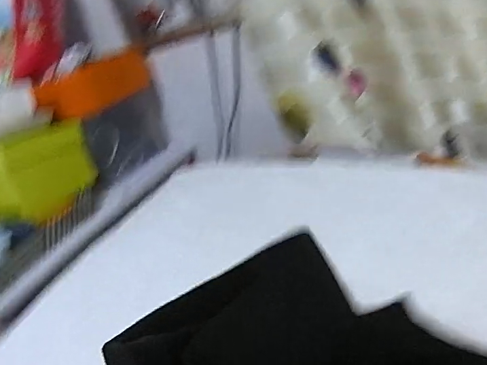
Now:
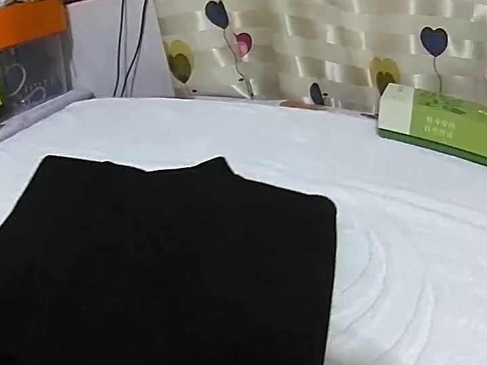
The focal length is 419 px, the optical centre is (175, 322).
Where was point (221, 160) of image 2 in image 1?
[399, 307]
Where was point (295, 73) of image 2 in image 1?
[424, 121]
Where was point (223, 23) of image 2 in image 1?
[335, 69]
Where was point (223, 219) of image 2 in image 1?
out of view
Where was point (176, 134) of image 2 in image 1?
[319, 227]
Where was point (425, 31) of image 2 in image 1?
out of view
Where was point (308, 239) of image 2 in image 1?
out of view
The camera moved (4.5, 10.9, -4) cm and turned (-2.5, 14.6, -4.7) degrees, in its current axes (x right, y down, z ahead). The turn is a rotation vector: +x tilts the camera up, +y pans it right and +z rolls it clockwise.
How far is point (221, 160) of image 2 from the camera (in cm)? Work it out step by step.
In image 1: (399, 307)
Lens distortion: too large to triangulate
Estimated depth ≈ 30.6 cm
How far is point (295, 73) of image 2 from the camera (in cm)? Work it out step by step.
In image 1: (424, 121)
Lens distortion: too large to triangulate
Estimated depth ≈ 50.8 cm
